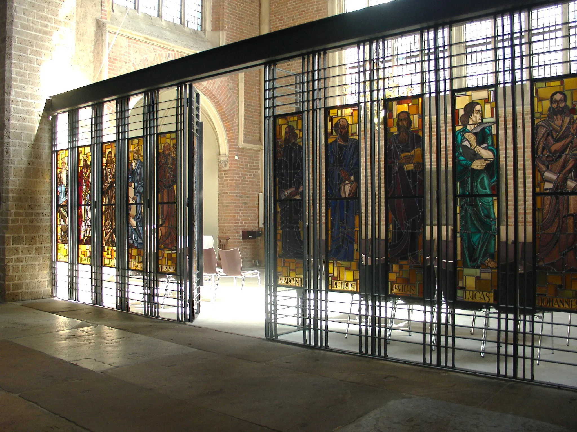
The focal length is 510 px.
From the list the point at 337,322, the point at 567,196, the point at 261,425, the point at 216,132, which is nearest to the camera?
the point at 261,425

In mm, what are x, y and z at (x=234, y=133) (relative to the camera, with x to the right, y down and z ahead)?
(-1447, -2206, 13727)

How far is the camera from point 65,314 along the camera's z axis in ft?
22.6

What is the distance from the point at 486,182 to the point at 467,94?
74 centimetres

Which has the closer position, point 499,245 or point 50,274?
point 499,245

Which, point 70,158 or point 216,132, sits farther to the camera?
point 216,132

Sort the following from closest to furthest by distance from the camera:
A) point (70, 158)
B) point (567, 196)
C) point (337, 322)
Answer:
1. point (567, 196)
2. point (337, 322)
3. point (70, 158)

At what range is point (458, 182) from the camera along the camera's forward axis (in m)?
4.20

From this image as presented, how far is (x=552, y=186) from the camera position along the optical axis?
3768mm

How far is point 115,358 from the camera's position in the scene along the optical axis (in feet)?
15.3

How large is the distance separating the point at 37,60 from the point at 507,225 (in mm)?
7338

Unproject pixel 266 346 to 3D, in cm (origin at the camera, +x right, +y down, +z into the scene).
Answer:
(-22, 129, 508)

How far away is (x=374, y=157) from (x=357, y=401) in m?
1.98

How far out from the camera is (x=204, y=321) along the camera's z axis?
640cm

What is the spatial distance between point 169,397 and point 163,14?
11.1 metres

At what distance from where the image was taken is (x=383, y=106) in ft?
15.2

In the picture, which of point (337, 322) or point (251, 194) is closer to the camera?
point (337, 322)

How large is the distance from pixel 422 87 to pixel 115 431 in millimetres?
3419

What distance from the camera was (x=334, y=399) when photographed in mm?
3510

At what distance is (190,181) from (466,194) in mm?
3554

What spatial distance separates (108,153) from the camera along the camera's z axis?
24.5 ft

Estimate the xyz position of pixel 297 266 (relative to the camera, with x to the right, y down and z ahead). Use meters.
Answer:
(0.09, 0.52, 5.22)

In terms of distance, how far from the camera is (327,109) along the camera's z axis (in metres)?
5.02
